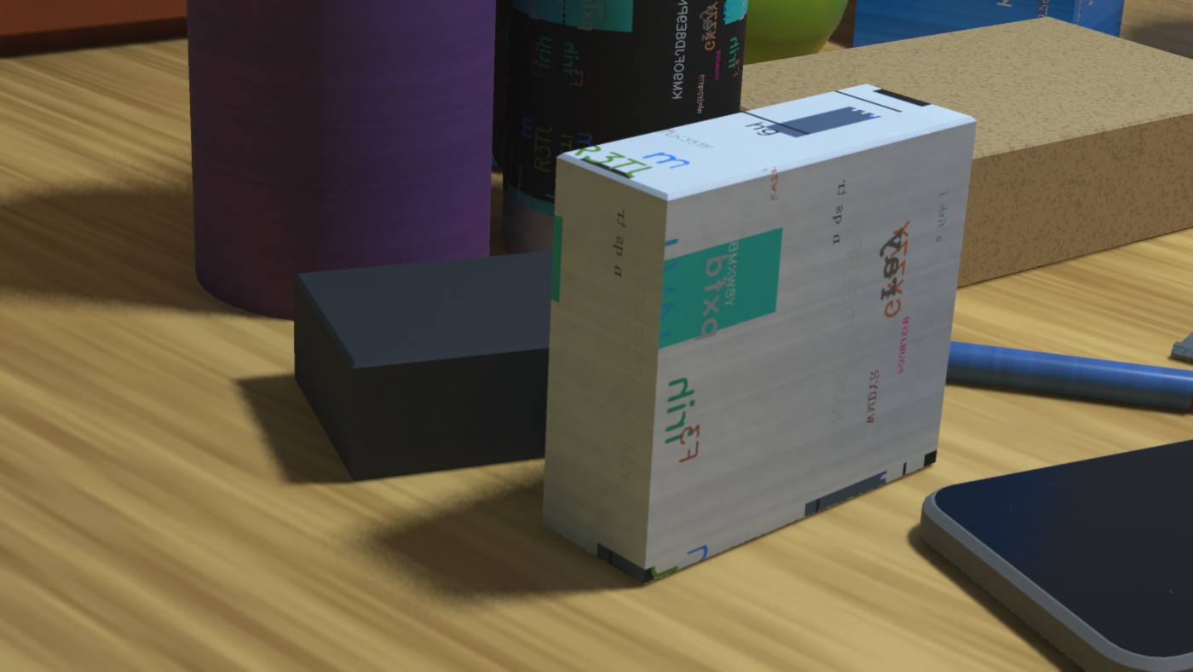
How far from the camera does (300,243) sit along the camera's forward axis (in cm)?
45.7

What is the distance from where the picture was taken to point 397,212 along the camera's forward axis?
458mm

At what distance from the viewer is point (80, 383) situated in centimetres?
42.9

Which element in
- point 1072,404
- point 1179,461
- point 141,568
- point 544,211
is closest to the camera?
point 141,568

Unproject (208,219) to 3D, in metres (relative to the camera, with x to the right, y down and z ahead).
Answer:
(-0.089, -0.027, 0.470)

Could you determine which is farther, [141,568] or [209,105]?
[209,105]

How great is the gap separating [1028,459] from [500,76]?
0.673 feet

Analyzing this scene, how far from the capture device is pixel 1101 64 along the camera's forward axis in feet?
1.88

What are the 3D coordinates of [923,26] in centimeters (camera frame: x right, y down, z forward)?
(11.1, -10.5, 69.5)

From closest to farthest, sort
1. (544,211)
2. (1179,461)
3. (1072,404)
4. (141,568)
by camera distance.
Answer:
(141,568) < (1179,461) < (1072,404) < (544,211)

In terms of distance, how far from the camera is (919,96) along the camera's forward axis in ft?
1.75

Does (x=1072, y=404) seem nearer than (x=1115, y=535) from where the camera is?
No

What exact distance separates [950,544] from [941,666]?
35 mm

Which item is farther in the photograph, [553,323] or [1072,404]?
[1072,404]

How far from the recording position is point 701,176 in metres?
0.34

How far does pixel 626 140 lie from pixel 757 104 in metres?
0.17

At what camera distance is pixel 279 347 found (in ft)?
1.48

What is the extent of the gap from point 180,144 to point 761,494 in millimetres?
266

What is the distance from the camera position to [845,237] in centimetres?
36.7

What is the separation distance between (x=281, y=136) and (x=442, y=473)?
95 millimetres

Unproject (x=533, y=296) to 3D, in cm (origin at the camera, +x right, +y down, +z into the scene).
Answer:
(-1.3, -0.8, 41.8)

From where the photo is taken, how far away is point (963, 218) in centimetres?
39.0

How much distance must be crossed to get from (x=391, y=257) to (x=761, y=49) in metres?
0.21
